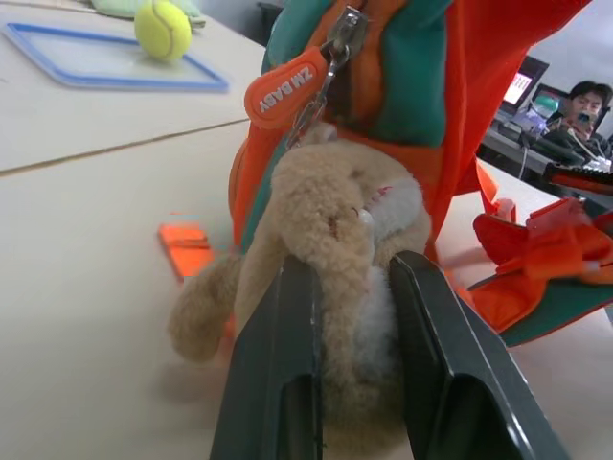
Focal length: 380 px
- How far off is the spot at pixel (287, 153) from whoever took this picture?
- 3.8 in
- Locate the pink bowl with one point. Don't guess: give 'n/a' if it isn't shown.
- n/a
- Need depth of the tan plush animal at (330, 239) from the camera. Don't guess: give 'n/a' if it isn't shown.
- 3.2 in
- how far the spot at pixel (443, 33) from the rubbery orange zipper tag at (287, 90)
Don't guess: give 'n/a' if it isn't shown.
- 1.8 in
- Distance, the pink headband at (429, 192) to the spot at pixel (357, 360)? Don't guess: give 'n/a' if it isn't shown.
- n/a
